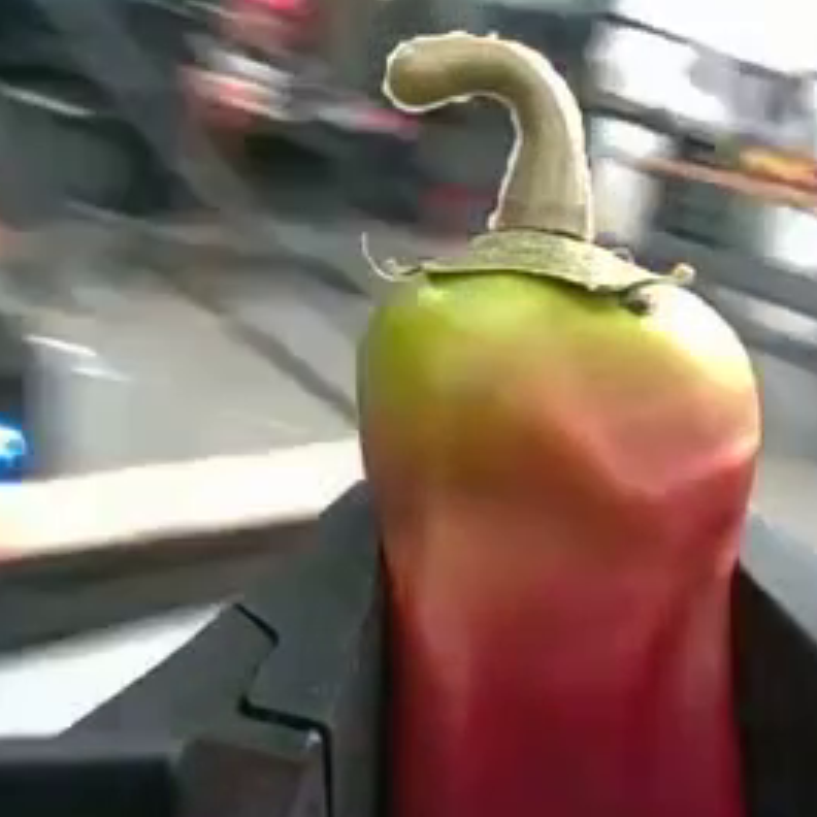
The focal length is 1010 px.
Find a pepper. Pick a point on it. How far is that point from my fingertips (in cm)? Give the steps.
Where the fingertips would meet: pixel (559, 530), depth ≈ 10.9 cm
Pepper: pixel (561, 413), depth ≈ 7.9 cm
Ahead = object depth − fingertip depth = 7.9 − 10.9 = -3.0 cm
Right of the fingertips ≈ -0.3 cm
Down from the fingertips ≈ -1.4 cm
Total distance = √(ahead² + right² + down²) = √((-3.0)² + (-0.3)² + (-1.4)²) = 3.3 cm
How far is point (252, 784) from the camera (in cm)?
5.2
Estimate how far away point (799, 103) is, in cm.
385.7
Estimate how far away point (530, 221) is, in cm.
9.6
